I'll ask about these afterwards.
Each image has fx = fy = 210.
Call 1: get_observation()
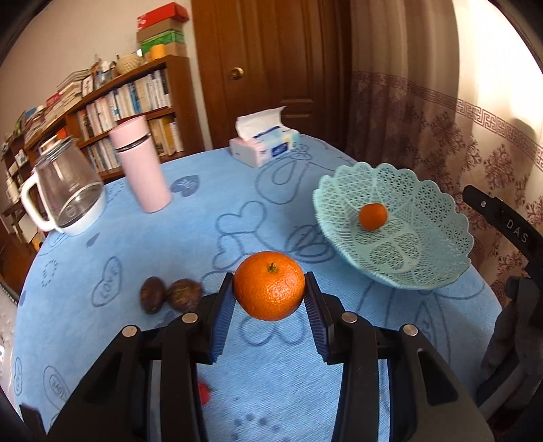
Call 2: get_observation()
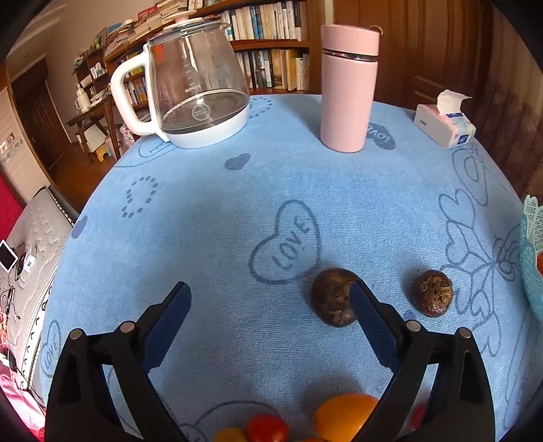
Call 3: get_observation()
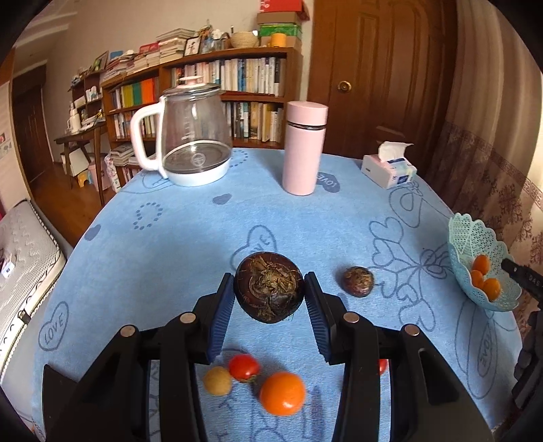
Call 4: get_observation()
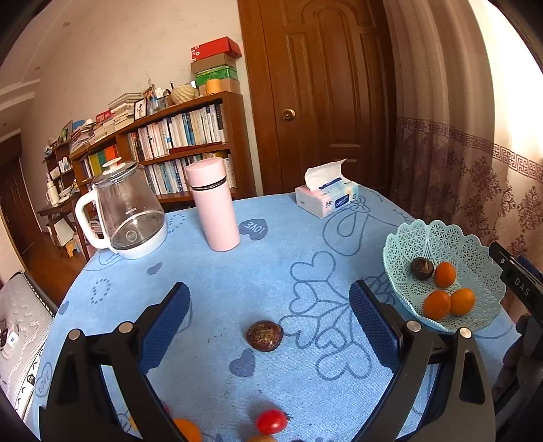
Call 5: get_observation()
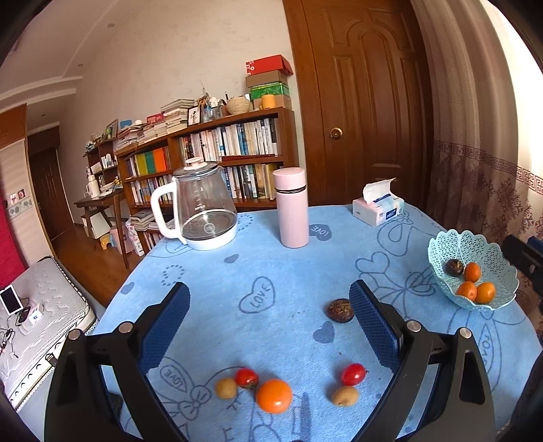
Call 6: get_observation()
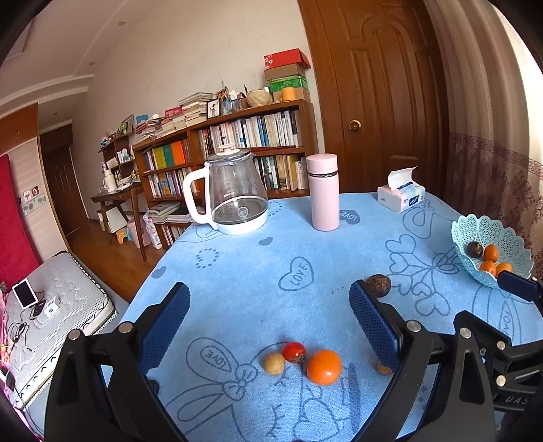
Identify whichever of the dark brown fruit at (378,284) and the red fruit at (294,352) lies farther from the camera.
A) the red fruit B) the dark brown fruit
B
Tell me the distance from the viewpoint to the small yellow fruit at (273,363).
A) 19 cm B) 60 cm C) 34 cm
A
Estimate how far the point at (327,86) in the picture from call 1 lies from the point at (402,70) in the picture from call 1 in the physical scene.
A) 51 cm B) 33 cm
A
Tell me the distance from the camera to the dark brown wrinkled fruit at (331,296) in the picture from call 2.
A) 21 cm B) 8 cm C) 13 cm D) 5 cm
C
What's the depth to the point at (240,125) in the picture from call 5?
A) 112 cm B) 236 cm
A
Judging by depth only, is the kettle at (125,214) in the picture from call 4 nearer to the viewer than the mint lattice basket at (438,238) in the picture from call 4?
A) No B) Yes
A
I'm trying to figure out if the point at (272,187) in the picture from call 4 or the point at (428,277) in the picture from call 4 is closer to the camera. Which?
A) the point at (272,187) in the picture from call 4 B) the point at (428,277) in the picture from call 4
B
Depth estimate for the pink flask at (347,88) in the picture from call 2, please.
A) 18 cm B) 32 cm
A
